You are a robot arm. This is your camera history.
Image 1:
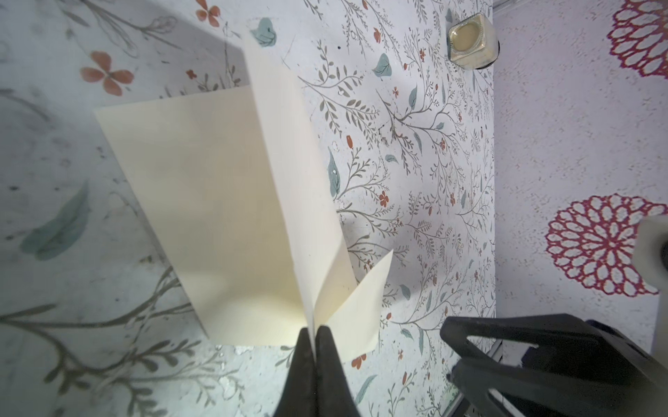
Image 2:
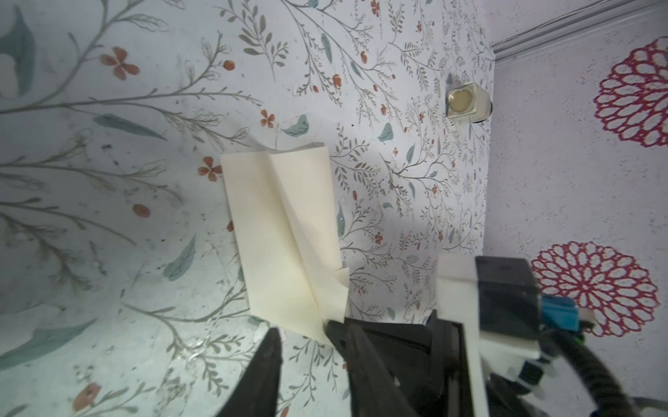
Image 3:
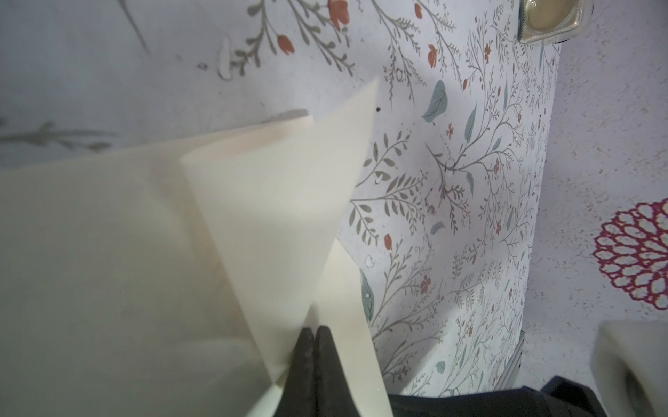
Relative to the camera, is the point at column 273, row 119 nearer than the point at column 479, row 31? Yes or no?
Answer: yes
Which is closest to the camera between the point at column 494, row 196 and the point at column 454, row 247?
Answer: point at column 454, row 247
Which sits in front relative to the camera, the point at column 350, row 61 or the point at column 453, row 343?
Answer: point at column 350, row 61
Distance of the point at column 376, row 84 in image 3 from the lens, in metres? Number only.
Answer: 0.109
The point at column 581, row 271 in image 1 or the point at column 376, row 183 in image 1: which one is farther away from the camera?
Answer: point at column 581, row 271 in image 1
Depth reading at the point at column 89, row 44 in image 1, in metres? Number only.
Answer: 0.085
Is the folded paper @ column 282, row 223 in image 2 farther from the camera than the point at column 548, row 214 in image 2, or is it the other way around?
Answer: point at column 548, row 214 in image 2
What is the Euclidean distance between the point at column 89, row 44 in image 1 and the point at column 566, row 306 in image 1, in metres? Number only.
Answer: 0.736
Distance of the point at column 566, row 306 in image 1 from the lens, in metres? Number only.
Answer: 0.464
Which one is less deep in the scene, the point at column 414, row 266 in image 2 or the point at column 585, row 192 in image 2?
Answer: point at column 414, row 266 in image 2
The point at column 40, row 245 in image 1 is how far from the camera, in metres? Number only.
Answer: 0.076
